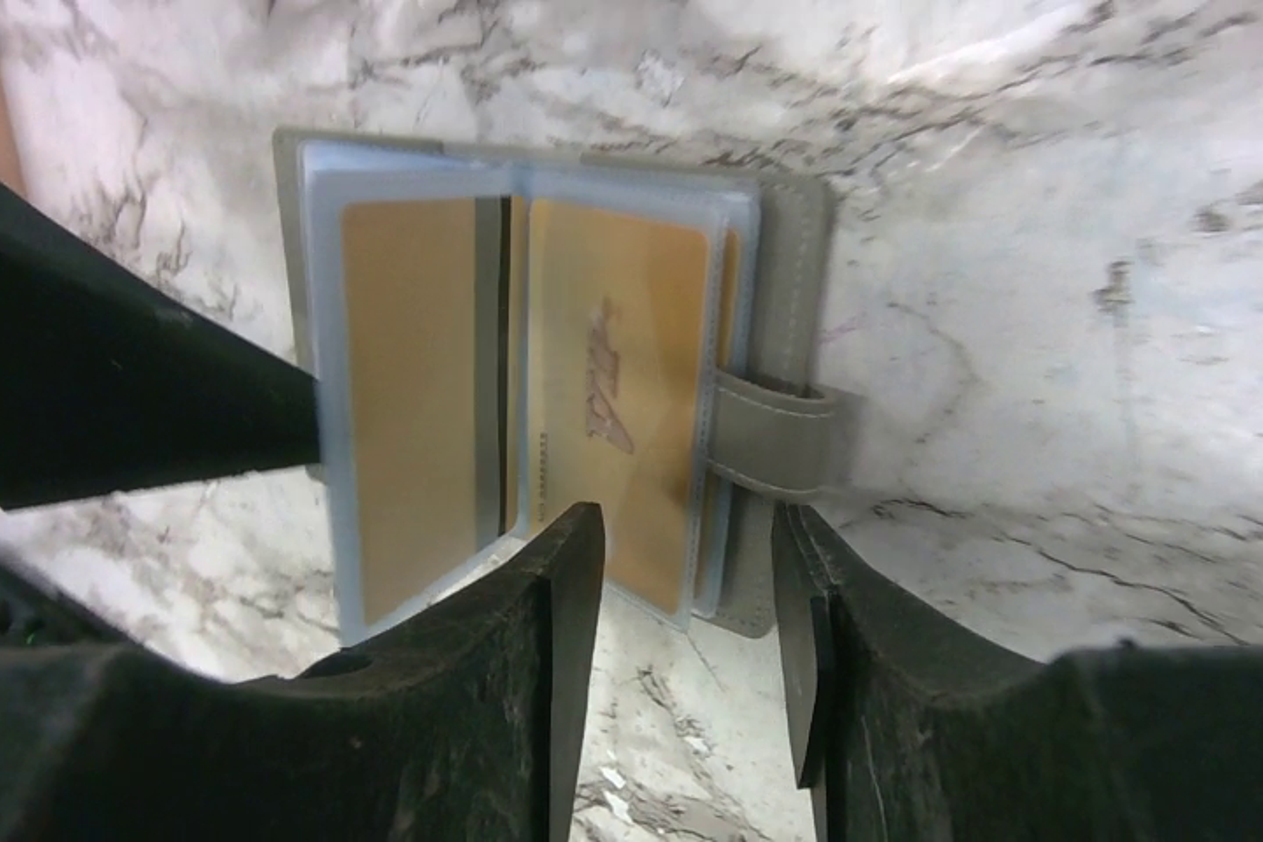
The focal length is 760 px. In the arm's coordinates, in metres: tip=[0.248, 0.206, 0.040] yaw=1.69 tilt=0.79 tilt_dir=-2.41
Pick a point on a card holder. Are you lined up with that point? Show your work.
Card holder: pixel (763, 416)
Spot straight below the gripper: (736, 491)
Offset right in the picture ~ 0.009 m
Offset up in the picture ~ 0.020 m
Picture right, in the arm's axes = (cos(yaw), sin(yaw)) = (cos(1.69), sin(1.69)) = (-0.119, 0.993)
Picture up, in the arm's axes = (-sin(yaw), cos(yaw)) = (-0.993, -0.119)
Move = offset right * picture right + offset up * picture up = 0.009 * (-0.119, 0.993) + 0.020 * (-0.993, -0.119) = (-0.021, 0.007) m
New position = tip + move = (0.248, 0.206) + (-0.021, 0.007) = (0.227, 0.213) m
Distance to move = sqrt((-0.021)**2 + 0.007**2) = 0.022 m
Lined up (within 0.02 m)? 0.022 >= 0.02, so no
